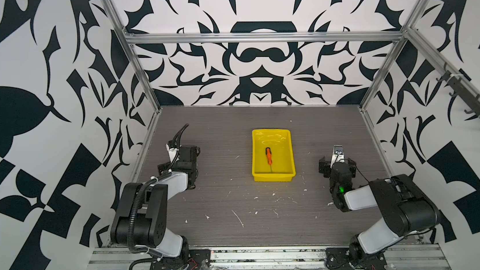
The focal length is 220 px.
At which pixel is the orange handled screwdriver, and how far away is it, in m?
(268, 150), 1.023 m
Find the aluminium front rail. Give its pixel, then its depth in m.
(421, 260), 0.774 m
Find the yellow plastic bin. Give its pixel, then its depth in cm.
(279, 141), 108.1 cm
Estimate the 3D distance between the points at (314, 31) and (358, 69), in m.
0.33
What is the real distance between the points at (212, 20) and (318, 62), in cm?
53.6
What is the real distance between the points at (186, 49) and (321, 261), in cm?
102.8
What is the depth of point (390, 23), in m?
0.93
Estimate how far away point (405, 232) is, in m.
0.46
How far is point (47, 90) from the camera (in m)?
0.60
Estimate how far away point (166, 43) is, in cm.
100.5
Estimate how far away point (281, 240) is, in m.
0.80
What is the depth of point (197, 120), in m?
1.22
